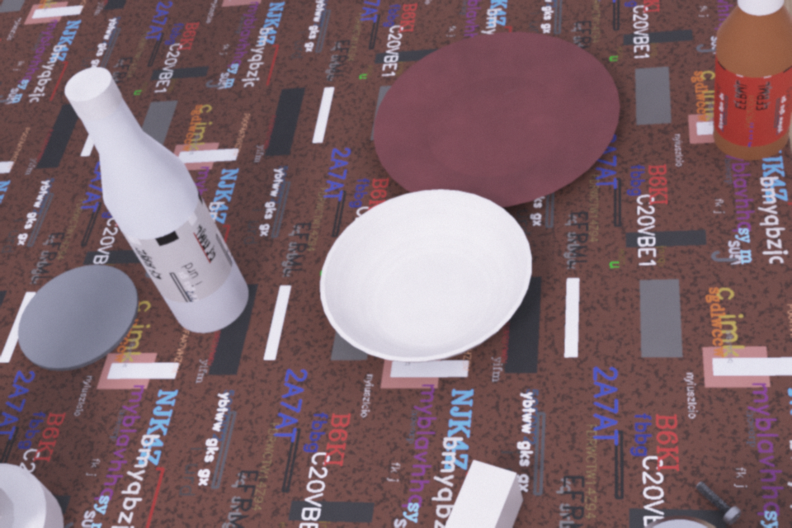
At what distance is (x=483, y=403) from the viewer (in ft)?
2.431

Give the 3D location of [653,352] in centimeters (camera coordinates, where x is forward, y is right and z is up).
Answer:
(73.8, 17.6, -6.1)

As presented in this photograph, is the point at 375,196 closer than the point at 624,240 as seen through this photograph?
No

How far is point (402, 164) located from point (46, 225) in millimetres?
317

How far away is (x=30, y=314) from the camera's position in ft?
2.857

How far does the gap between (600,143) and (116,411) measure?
422 millimetres

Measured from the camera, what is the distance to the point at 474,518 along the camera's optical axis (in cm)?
65.0

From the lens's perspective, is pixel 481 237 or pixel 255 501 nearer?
pixel 255 501

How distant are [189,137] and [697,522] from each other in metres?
0.606

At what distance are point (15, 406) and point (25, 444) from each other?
0.125 ft

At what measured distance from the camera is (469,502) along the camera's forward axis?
657 millimetres

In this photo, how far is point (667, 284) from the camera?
30.31 inches

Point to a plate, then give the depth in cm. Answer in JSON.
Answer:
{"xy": [497, 118], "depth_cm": 90.0}

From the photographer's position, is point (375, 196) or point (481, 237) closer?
point (481, 237)

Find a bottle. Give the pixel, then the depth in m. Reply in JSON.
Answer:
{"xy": [159, 209], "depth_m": 0.722}

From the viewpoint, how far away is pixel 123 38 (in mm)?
1081

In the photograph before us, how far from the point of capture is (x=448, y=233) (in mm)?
824

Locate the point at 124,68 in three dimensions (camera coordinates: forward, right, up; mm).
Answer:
(1050, -263, 190)

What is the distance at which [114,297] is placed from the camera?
86.4cm
